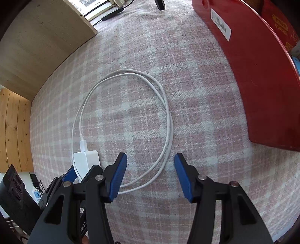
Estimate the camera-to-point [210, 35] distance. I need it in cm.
11.2 centimeters.
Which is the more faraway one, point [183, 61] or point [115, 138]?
Point [115, 138].
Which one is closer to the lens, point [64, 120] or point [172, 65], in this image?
Point [172, 65].
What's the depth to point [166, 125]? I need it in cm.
12.8 centimeters.
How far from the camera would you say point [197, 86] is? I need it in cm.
11.8 centimeters.
